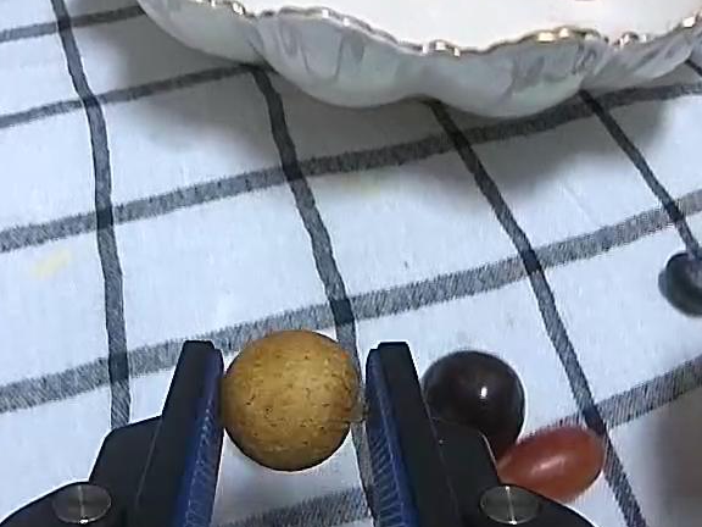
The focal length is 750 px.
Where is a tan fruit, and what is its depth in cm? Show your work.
Location: (293, 399)
Edge pixels: (290, 329), (290, 472)
Size in the image = 472 - 329 = 143 px
Actual size ~ 2.2 cm
Distance from the camera = focal length * actual size / size in the image = 750 * 2.2 / 143 = 11.5 cm
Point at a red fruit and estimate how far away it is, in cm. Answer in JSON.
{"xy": [549, 462], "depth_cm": 16.2}
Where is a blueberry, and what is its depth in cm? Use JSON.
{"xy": [694, 278], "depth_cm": 20.0}
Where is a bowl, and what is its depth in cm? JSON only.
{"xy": [549, 65], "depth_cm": 19.4}
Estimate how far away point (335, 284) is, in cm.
21.3
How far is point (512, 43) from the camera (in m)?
0.185
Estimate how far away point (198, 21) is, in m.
0.217
